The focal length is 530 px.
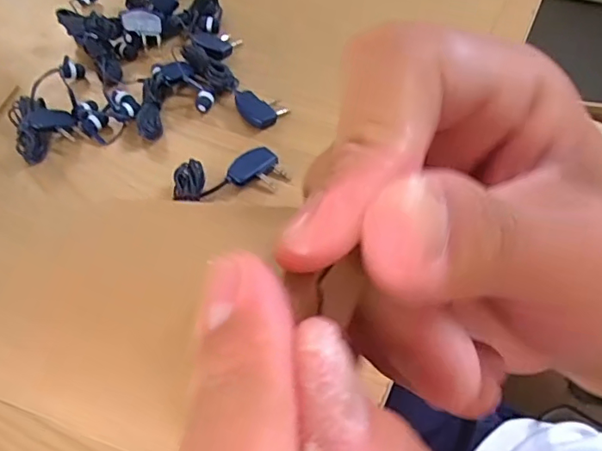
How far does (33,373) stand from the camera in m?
0.277

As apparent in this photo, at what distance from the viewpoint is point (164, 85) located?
393 millimetres

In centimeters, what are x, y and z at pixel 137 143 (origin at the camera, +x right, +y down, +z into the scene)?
(-11.5, -5.8, 37.4)

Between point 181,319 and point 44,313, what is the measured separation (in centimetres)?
7.8

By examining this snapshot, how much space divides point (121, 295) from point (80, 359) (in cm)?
4.2

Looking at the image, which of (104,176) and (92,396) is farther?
(104,176)

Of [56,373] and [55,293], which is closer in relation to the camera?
[56,373]

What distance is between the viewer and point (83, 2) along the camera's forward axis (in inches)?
18.88

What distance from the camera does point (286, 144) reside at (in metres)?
0.365

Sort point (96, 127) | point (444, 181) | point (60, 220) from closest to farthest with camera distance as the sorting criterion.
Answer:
point (444, 181), point (60, 220), point (96, 127)

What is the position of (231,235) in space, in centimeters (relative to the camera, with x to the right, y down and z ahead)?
(-4.2, 0.6, 32.4)

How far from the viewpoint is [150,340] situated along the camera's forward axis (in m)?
0.293

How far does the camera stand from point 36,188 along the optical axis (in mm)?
352

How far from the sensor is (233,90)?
39.1cm

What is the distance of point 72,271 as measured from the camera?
317 mm

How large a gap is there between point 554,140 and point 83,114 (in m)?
0.337

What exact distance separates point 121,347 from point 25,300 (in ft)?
0.214

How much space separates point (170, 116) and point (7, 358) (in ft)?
0.637

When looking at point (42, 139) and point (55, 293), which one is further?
point (42, 139)

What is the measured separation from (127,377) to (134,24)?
283 millimetres

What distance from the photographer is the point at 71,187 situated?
1.157 ft

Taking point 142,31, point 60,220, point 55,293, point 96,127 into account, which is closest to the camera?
point 55,293

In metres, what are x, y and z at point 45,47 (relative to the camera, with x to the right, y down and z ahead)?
(-0.214, -0.148, 0.443)
